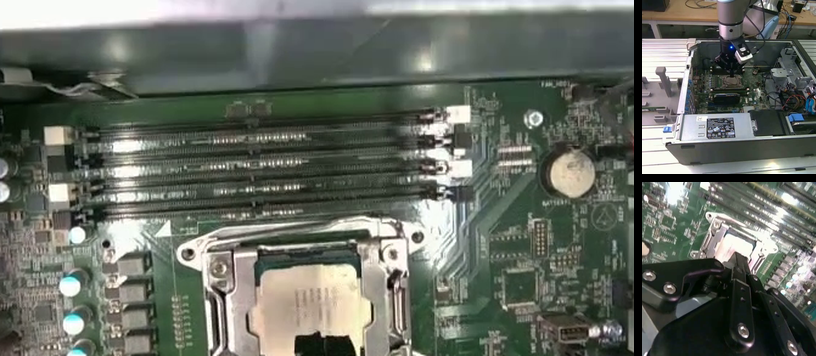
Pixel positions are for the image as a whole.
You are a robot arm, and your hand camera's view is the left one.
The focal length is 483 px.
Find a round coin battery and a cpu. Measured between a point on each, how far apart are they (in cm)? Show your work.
Round coin battery: pixel (568, 170), depth ≈ 20.2 cm
Cpu: pixel (315, 310), depth ≈ 19.5 cm
Gap across the image ≈ 12.2 cm
Depth gap = 20.2 - 19.5 = 0.7 cm
Distance = √(gap across the image² + depth gap²) = √(12.2² + 0.7²) = 12.2 cm
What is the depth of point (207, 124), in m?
0.193
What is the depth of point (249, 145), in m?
0.195
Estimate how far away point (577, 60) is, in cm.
16.5
